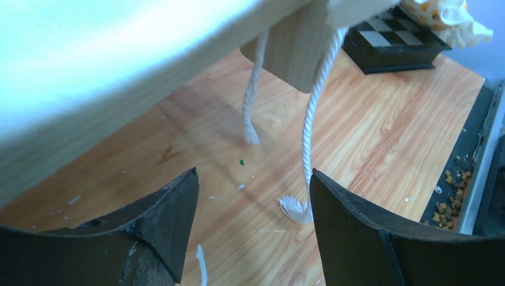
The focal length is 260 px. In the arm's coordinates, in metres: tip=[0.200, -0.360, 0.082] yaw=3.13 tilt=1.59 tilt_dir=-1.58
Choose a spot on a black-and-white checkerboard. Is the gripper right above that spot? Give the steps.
Black-and-white checkerboard: pixel (390, 30)
Where the gripper would land: (238, 224)
Offset right in the picture ≈ 0.214 m
Offset up in the picture ≈ 0.310 m
Picture right, in the arm's axes = (cos(yaw), sin(yaw)) = (cos(3.13), sin(3.13)) = (-1.000, 0.012)
Picture up, in the arm's axes = (-sin(yaw), cos(yaw)) = (-0.012, -1.000)
Move = offset right × picture right + offset up × picture up = 0.214 × (-1.000, 0.012) + 0.310 × (-0.012, -1.000) = (-0.218, -0.307) m
Goal = tip + move = (0.200, -0.360) + (-0.218, -0.307) = (-0.018, -0.667) m
Distance to move = √((-0.218)² + (-0.307)²) = 0.377 m
Lined up (within 0.02 m)? 0.377 ≥ 0.02, so no
